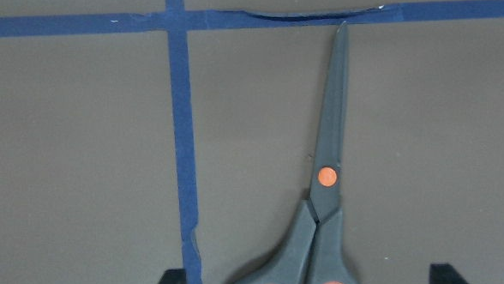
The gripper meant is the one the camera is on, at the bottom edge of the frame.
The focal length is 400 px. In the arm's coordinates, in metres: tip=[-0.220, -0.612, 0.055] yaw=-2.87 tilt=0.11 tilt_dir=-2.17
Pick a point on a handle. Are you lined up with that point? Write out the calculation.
Handle: pixel (328, 271)
Going straight down, the gripper lands at: (291, 236)
Gap right in the picture ≈ 0.019 m
Gap up in the picture ≈ -0.020 m
Picture right, in the arm's axes = (cos(yaw), sin(yaw)) = (cos(-2.87), sin(-2.87)) = (-0.963, -0.268)
Picture up, in the arm's axes = (-sin(yaw), cos(yaw)) = (0.268, -0.963)
Move = gap right × picture right + gap up × picture up = 0.019 × (-0.963, -0.268) + (-0.020) × (0.268, -0.963) = (-0.024, 0.014) m
New position = tip + move = (-0.220, -0.612) + (-0.024, 0.014) = (-0.244, -0.598) m
Length of the move = √((-0.024)² + 0.014²) = 0.028 m
Lined up (within 0.02 m)? 0.028 ≥ 0.02, so no
